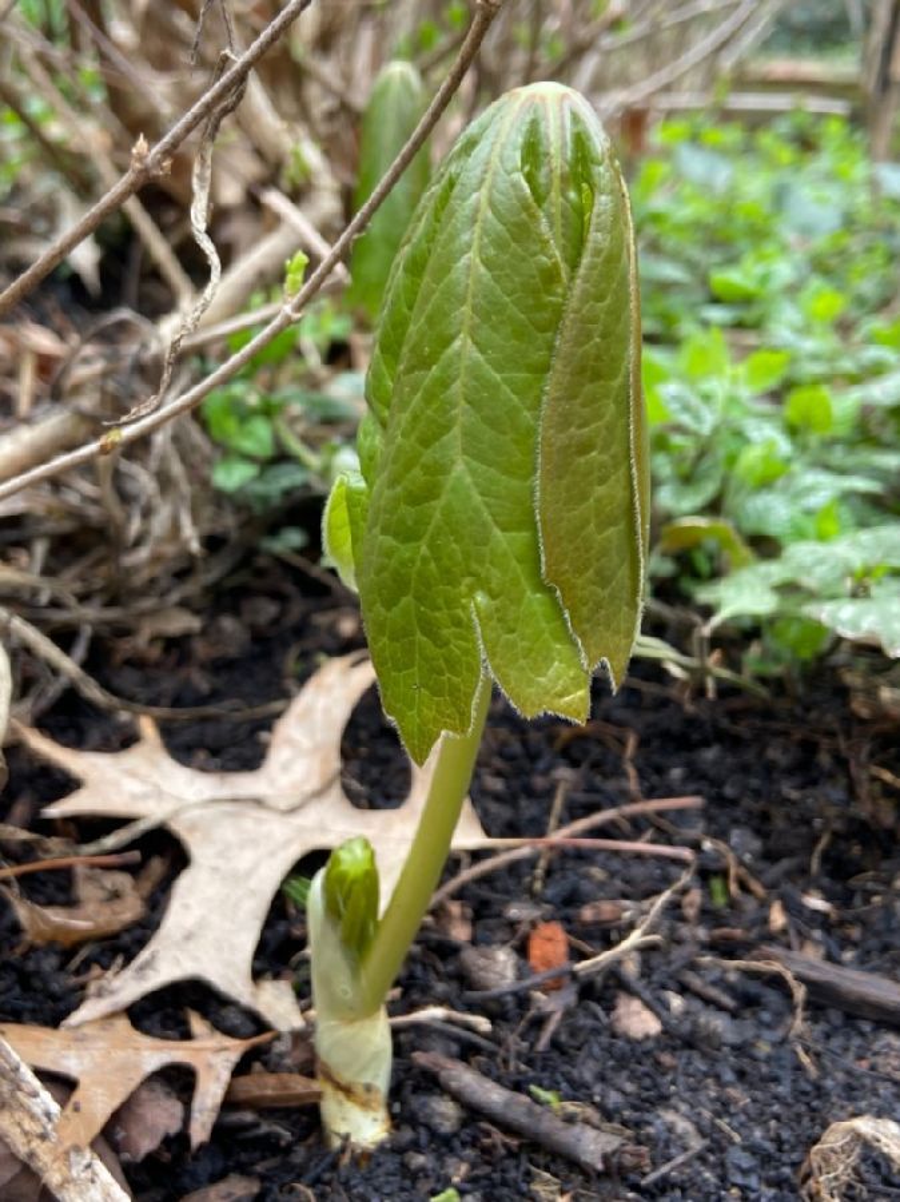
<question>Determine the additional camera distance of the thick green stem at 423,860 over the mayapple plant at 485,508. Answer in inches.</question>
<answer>1.4 inches.</answer>
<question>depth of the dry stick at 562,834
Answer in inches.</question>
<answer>12.7 inches.</answer>
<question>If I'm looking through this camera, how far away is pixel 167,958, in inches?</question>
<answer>11.3 inches.</answer>
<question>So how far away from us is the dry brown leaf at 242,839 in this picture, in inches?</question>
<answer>12.4 inches.</answer>
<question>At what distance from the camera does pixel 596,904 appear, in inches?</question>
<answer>12.2 inches.</answer>
